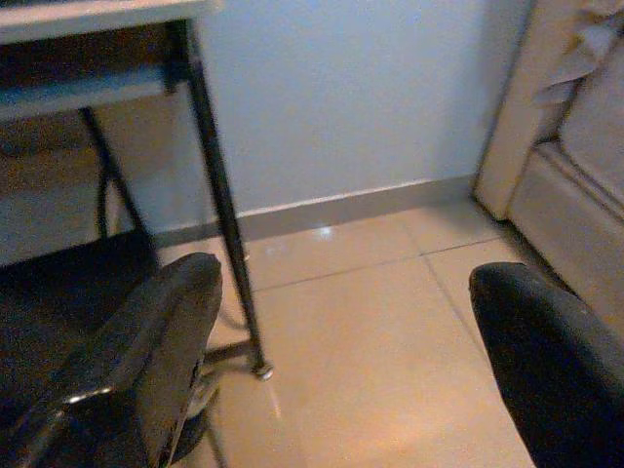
In camera coordinates, pixel 263,424 has a depth of 79.2 cm.
The z-distance from the camera to pixel 542,40 is 81.1 cm.
Looking at pixel 113,90 and pixel 550,73, the camera sits closer to pixel 113,90.
Seen from the camera, pixel 536,282 lies at a depth of 8.1 cm.
From where the picture was taken, pixel 589,164 is about 81.6 cm away.
The camera depth at pixel 382,392 is 82.2 cm.
